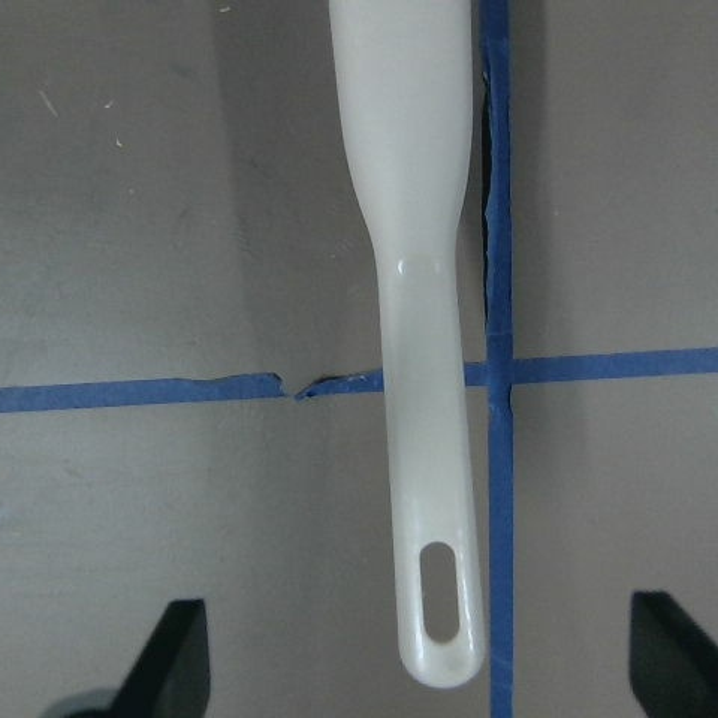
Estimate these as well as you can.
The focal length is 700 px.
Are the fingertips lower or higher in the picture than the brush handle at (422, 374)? lower
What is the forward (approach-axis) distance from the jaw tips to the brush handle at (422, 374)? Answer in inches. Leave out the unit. 1.4
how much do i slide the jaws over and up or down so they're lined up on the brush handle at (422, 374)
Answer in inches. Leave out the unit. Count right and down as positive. 0.2, -2.0
